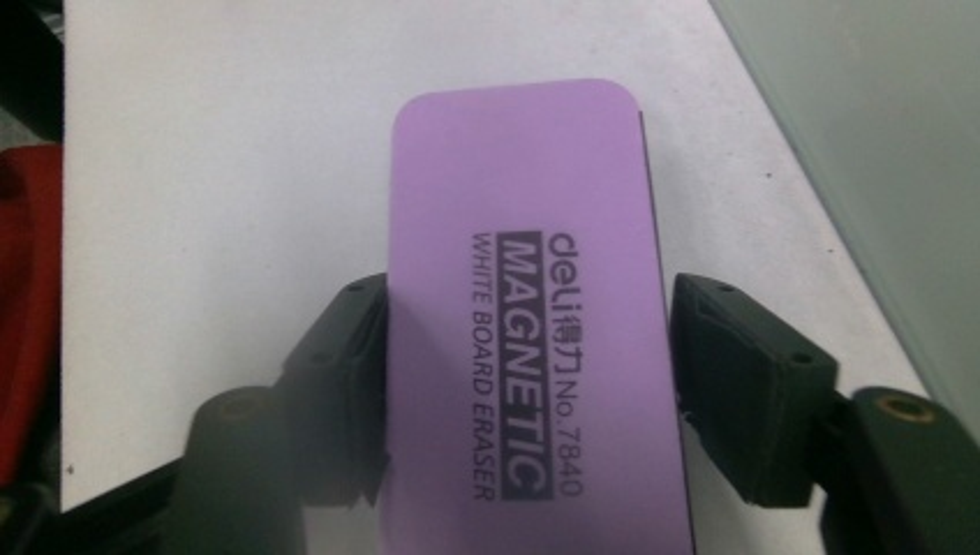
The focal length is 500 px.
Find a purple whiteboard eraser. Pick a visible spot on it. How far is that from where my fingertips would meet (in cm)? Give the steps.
Where the fingertips would meet: pixel (528, 306), depth ~ 11.2 cm
Purple whiteboard eraser: pixel (535, 470), depth ~ 7.1 cm
Forward = object depth - fingertip depth = 7.1 - 11.2 = -4.1 cm
Right of the fingertips ~ -0.2 cm
Down from the fingertips ~ 2.1 cm
Total distance = sqrt(forward**2 + right**2 + down**2) = sqrt((-4.1)**2 + (-0.2)**2 + 2.1**2) = 4.6 cm
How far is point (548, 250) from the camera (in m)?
0.079
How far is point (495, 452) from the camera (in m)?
0.073
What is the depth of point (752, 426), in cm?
6.9
